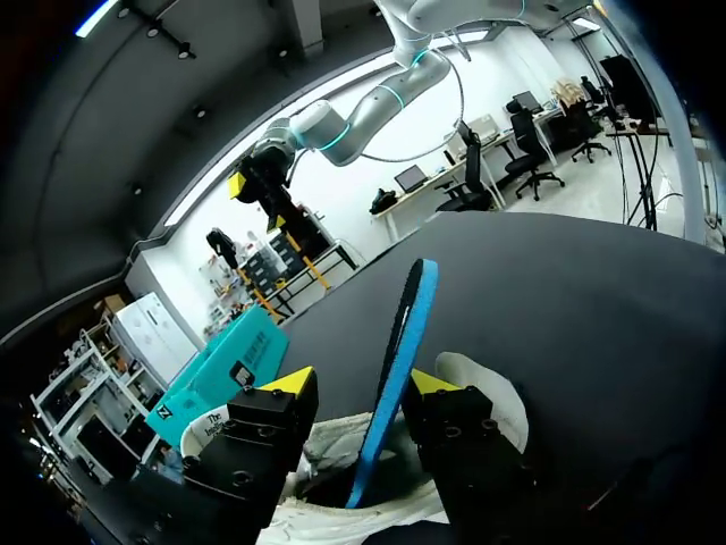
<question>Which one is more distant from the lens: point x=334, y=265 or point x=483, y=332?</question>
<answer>Point x=334, y=265.</answer>
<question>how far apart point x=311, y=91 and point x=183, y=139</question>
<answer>1.89 meters.</answer>
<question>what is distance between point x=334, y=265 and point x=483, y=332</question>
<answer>2.94 meters.</answer>
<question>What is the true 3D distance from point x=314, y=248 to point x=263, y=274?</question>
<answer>0.75 meters.</answer>
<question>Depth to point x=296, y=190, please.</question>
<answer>2.95 meters.</answer>
